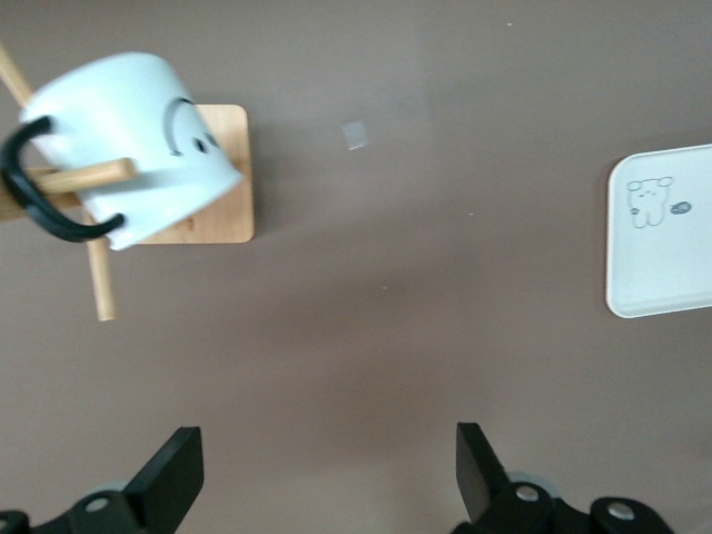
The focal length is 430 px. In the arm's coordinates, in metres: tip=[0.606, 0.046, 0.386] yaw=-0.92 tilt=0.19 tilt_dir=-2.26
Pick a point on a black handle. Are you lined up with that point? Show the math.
Black handle: at (23, 189)
Where the gripper would land: (337, 238)
Offset right in the picture ≈ -0.145 m
Offset up in the picture ≈ 0.090 m
Picture right, in the arm's axes = (cos(yaw), sin(yaw)) = (cos(-0.92), sin(-0.92)) = (0.606, -0.796)
Picture up, in the arm's axes = (-sin(yaw), cos(yaw)) = (0.796, 0.606)
Move = offset right × picture right + offset up × picture up = -0.145 × (0.606, -0.796) + 0.090 × (0.796, 0.606) = (-0.016, 0.170) m
Target = tip + move = (0.606, 0.046) + (-0.016, 0.170) = (0.590, 0.216) m
Distance to move = √((-0.016)² + 0.170²) = 0.171 m
Lined up (within 0.02 m)? 0.171 ≥ 0.02, so no
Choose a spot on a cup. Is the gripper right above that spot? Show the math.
Cup: at (122, 106)
Where the gripper would land: (337, 238)
Offset right in the picture ≈ -0.104 m
Offset up in the picture ≈ 0.129 m
Picture right, in the arm's axes = (cos(yaw), sin(yaw)) = (cos(-0.92), sin(-0.92)) = (0.606, -0.796)
Picture up, in the arm's axes = (-sin(yaw), cos(yaw)) = (0.796, 0.606)
Move = offset right × picture right + offset up × picture up = -0.104 × (0.606, -0.796) + 0.129 × (0.796, 0.606) = (0.040, 0.161) m
Target = tip + move = (0.606, 0.046) + (0.040, 0.161) = (0.646, 0.207) m
Distance to move = √(0.040² + 0.161²) = 0.166 m
Lined up (within 0.02 m)? 0.166 ≥ 0.02, so no
